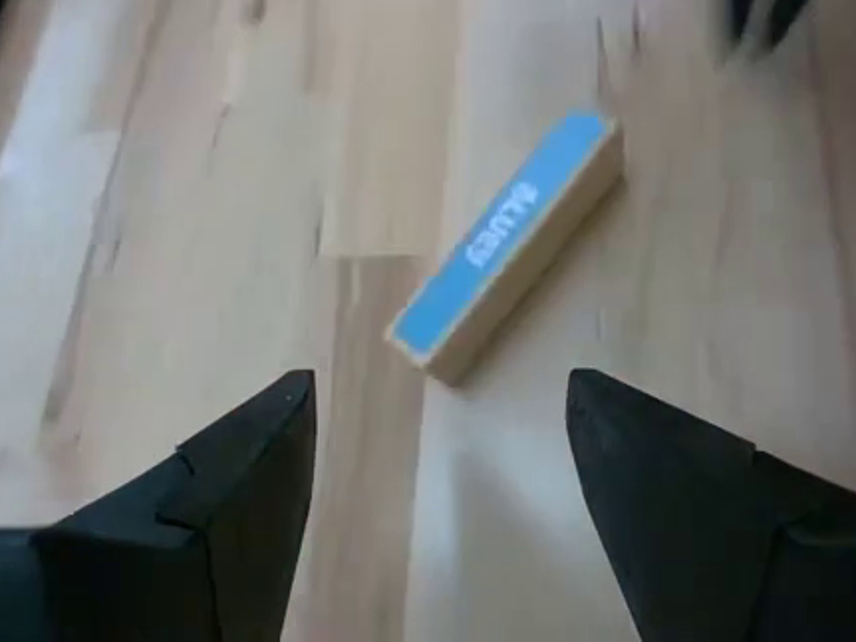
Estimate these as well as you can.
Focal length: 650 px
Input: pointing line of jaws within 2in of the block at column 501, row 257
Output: yes
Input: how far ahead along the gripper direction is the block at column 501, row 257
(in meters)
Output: Close to 0.052m.
